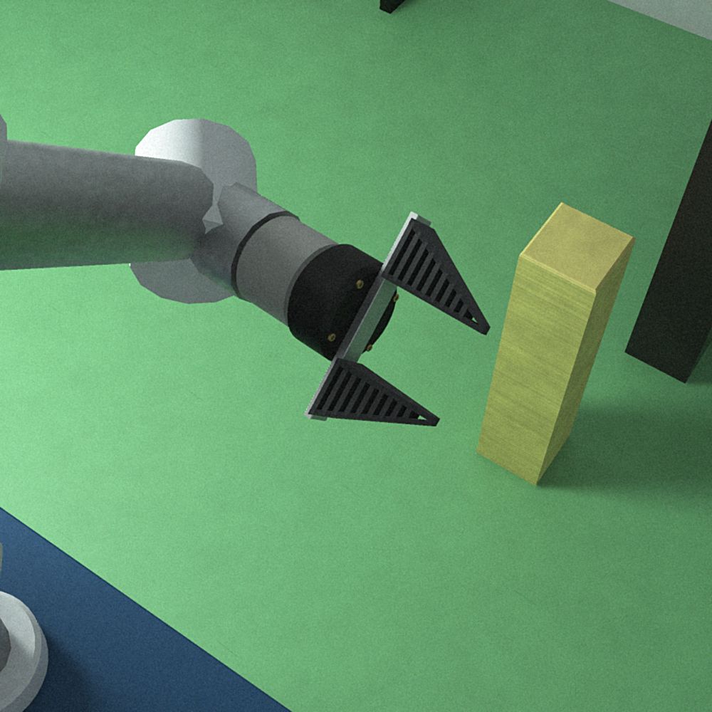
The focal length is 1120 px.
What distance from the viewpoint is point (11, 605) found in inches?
34.78

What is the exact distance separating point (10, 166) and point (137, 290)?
63.31 inches

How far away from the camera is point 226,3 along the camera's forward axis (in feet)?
8.491

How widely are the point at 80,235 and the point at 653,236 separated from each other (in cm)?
180.4

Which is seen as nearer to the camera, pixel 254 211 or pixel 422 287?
pixel 422 287

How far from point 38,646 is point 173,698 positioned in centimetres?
11.3

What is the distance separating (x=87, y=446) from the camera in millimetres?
1884

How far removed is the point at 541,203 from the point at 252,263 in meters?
1.658

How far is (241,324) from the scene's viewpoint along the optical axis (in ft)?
6.706

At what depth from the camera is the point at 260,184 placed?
2251 mm

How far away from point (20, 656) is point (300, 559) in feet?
3.063

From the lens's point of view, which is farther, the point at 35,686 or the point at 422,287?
the point at 35,686

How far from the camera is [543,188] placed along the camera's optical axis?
2.265 metres

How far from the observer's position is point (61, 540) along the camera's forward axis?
70.16 inches

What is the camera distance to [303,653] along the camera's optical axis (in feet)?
5.523

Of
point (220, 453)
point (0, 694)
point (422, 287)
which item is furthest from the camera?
point (220, 453)

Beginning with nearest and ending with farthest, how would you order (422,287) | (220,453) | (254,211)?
(422,287) → (254,211) → (220,453)

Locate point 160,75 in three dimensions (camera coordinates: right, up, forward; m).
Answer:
(-0.427, 0.613, 2.437)

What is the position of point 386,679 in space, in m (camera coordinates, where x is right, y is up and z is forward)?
(0.045, -0.482, 1.663)

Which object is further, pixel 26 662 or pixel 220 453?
pixel 220 453

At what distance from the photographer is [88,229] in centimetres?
55.4

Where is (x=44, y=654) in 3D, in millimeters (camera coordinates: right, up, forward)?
(-245, -235, 877)

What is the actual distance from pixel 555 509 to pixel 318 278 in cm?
128.9
